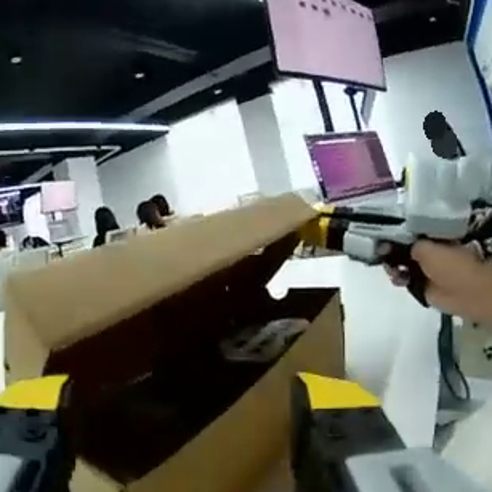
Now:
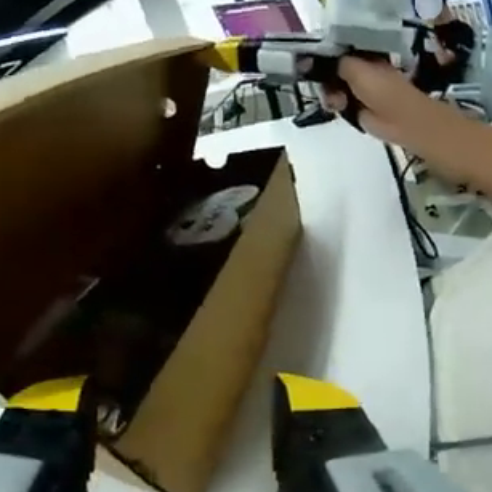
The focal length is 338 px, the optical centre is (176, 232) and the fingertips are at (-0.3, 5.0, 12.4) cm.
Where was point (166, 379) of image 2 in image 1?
[178, 460]
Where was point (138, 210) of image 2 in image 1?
[200, 322]
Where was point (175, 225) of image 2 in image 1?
[230, 341]
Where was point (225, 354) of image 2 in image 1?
[238, 454]
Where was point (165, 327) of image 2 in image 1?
[190, 421]
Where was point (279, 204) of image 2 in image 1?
[325, 338]
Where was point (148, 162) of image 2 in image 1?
[222, 284]
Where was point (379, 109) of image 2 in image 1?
[442, 283]
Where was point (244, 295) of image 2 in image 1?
[270, 410]
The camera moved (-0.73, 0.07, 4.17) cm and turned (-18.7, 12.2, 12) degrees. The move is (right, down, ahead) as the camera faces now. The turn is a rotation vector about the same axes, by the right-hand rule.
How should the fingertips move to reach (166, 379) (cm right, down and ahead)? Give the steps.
Same point in image 1: (178, 460)
Lens distortion: too large to triangulate
Depth by eye ~ 12.7 cm
Right of the camera ~ -0.4 cm
Down from the camera ~ 5.9 cm
Offset = (right, down, depth) - fingertips = (-0.4, 5.9, 12.7) - (-0.3, 5.0, 12.4) = (-0.1, 0.9, 0.3) cm
Between the fingers? yes
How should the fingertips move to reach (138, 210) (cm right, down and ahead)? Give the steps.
Same point in image 1: (200, 322)
Lens distortion: small
Corrected for the turn = (200, 322) rotated by (18.7, -12.2, -12) degrees = (134, 211)
Parallax in x = 134 - 138 = -4 px, too small to triangulate
Depth by eye ~ 33.0 cm
Right of the camera = (x - centre x) * depth / focal length = (138 - 176) * 33.0 / 338 = -3.7 cm
Down from the camera = (y - centre y) * depth / focal length = (210 - 232) * 33.0 / 338 = -2.1 cm
Offset = (right, down, depth) - fingertips = (-3.7, -2.1, 33.0) - (-0.3, 5.0, 12.4) = (-3.4, -7.1, 20.6) cm
Between the fingers? no
